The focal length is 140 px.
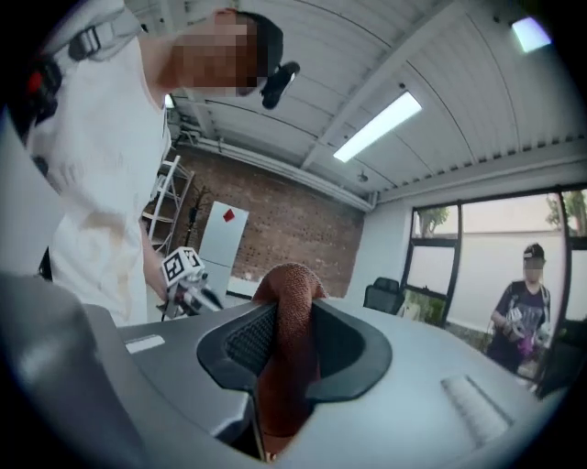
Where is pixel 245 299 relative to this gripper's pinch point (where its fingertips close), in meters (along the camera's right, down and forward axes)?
(-0.940, 1.216, 2.228)

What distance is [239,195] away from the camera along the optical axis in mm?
2472

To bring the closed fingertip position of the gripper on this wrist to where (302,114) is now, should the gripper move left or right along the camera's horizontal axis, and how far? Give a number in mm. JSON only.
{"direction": "right", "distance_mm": 85}

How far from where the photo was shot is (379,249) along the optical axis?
263.7 cm

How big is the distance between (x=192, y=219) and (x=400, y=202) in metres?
3.876

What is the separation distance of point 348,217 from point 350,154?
5.849 ft

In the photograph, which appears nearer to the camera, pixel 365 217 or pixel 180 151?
pixel 180 151

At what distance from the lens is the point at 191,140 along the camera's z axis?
6.234 ft

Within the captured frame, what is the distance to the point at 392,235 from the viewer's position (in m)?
2.432

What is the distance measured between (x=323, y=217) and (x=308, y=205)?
0.413 m

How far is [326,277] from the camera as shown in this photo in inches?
115.27

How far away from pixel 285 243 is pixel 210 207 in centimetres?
159.0

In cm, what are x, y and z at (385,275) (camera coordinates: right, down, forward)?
(170.3, 83.0, 231.1)

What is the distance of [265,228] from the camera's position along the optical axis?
2.595 meters

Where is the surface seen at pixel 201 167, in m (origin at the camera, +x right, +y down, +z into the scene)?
(-1.860, -1.270, 2.252)

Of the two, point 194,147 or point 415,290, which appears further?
point 194,147

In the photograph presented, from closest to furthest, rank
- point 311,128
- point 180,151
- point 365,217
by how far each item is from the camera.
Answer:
1. point 311,128
2. point 180,151
3. point 365,217

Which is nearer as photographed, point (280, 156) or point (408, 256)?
point (408, 256)

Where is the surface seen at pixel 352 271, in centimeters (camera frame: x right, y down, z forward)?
(135.6, 96.0, 313.2)

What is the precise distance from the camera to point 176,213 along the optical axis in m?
2.025

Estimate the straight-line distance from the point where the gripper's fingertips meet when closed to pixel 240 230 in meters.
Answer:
1.963

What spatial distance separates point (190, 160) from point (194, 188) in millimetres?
635

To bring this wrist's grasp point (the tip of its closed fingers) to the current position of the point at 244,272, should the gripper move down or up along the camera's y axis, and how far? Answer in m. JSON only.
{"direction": "down", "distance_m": 0.715}

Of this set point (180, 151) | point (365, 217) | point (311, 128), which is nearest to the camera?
point (311, 128)

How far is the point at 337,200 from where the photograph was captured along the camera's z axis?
3.055 metres

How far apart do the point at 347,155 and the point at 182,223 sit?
9.558ft

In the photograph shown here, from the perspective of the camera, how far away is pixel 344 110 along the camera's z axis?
3.661 ft
